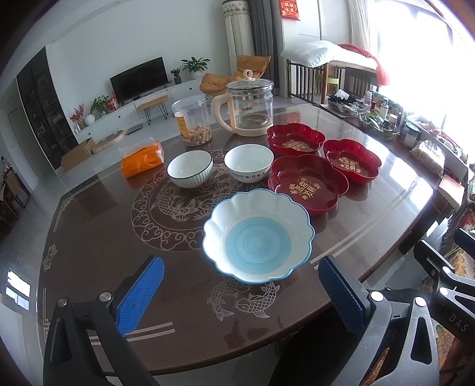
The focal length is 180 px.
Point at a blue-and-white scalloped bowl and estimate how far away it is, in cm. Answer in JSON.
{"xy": [259, 235], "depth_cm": 32.1}
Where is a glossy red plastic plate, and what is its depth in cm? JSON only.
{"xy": [309, 178], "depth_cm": 40.8}
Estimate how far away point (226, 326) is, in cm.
23.2
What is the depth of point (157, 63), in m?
1.89
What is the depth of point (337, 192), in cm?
36.0
